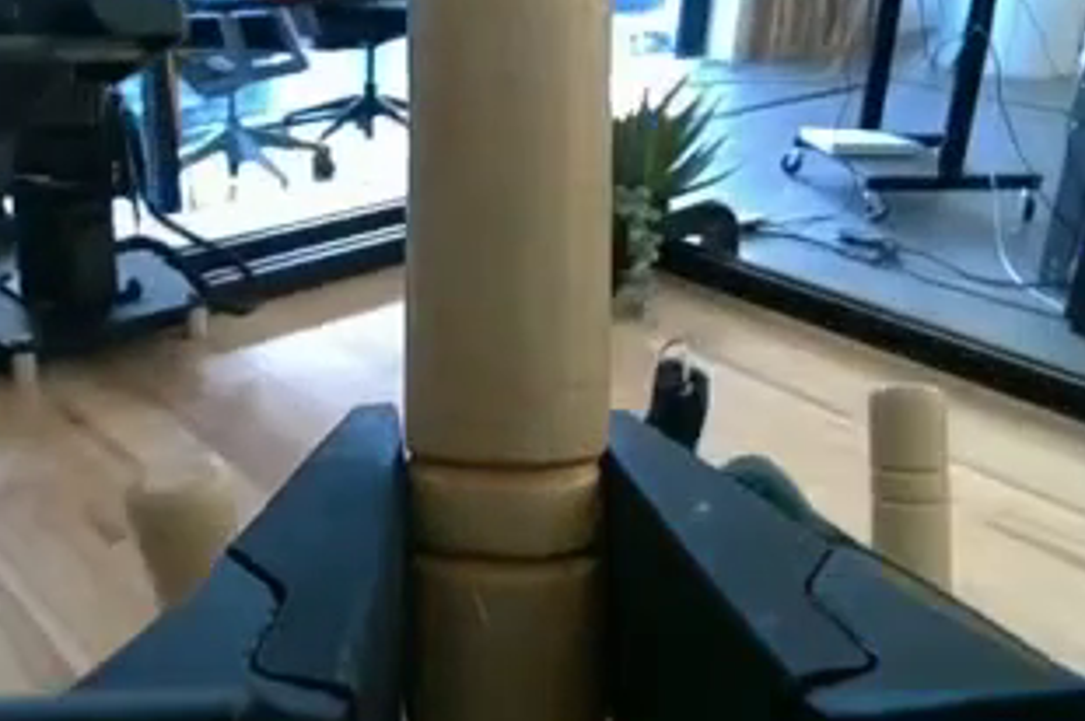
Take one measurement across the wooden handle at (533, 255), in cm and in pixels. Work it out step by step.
True size ≈ 1.7 cm
Edges: (408, 254), (611, 256)
Size in pixels = √((611 − 408)² + (256 − 254)²) = 203 px
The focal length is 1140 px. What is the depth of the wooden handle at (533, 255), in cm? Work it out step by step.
Distance from the camera = focal length × true size / size in pixels = 1140 × 1.7 / 203 = 9.5 cm
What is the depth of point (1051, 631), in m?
0.438
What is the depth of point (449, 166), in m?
0.091
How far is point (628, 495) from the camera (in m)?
0.085
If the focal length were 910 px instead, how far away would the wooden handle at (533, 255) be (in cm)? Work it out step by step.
Distance from the camera = focal length × true size / size in pixels = 910 × 1.7 / 203 = 7.6 cm
